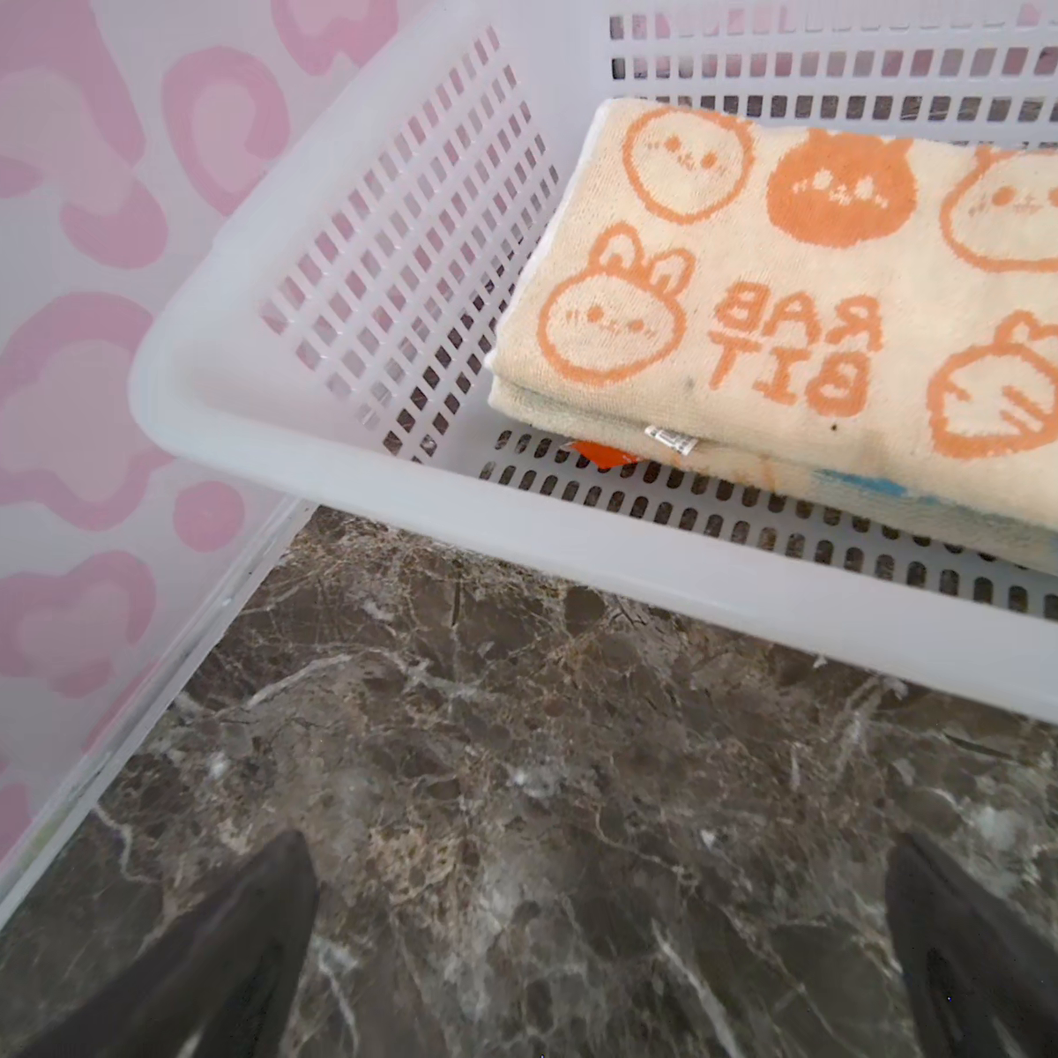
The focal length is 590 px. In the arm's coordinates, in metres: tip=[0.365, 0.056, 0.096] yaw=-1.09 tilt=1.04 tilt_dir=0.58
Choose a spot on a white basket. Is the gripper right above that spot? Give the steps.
White basket: pixel (308, 365)
Going straight down, the gripper lands at: (640, 900)
Offset right in the image ≈ -0.095 m
Offset up in the image ≈ 0.140 m
Image right, in the arm's axes = (cos(yaw), sin(yaw)) = (cos(-1.09), sin(-1.09)) = (0.462, -0.887)
Image up, in the arm's axes = (-sin(yaw), cos(yaw)) = (0.887, 0.462)
Move = offset right × image right + offset up × image up = -0.095 × (0.462, -0.887) + 0.140 × (0.887, 0.462) = (0.080, 0.149) m
Goal = tip + move = (0.365, 0.056) + (0.080, 0.149) = (0.445, 0.205) m
Distance to move = √(0.080² + 0.149²) = 0.169 m
Lined up (within 0.02 m)? 0.169 ≥ 0.02, so no
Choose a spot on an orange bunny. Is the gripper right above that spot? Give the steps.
Orange bunny: pixel (613, 321)
Going straight down, the gripper lands at: (640, 900)
Offset right in the image ≈ 0.004 m
Offset up in the image ≈ 0.157 m
Image right, in the arm's axes = (cos(yaw), sin(yaw)) = (cos(-1.09), sin(-1.09)) = (0.462, -0.887)
Image up, in the arm's axes = (-sin(yaw), cos(yaw)) = (0.887, 0.462)
Move = offset right × image right + offset up × image up = 0.004 × (0.462, -0.887) + 0.157 × (0.887, 0.462) = (0.141, 0.069) m
Goal = tip + move = (0.365, 0.056) + (0.141, 0.069) = (0.506, 0.125) m
Distance to move = √(0.141² + 0.069²) = 0.157 m
Lined up (within 0.02 m)? 0.157 ≥ 0.02, so no
